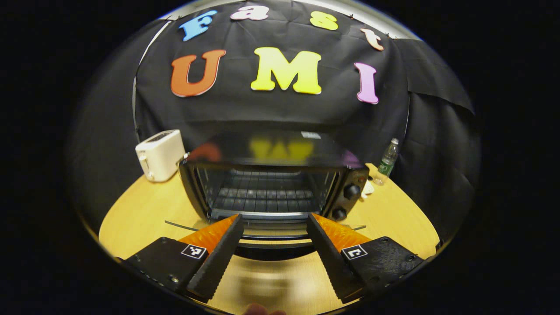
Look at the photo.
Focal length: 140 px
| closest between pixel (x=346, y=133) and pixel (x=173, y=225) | pixel (x=173, y=225) |
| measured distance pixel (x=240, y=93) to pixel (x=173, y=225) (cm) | 59.1 |
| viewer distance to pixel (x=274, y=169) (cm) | 17.8 |
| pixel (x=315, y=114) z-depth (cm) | 58.7 |
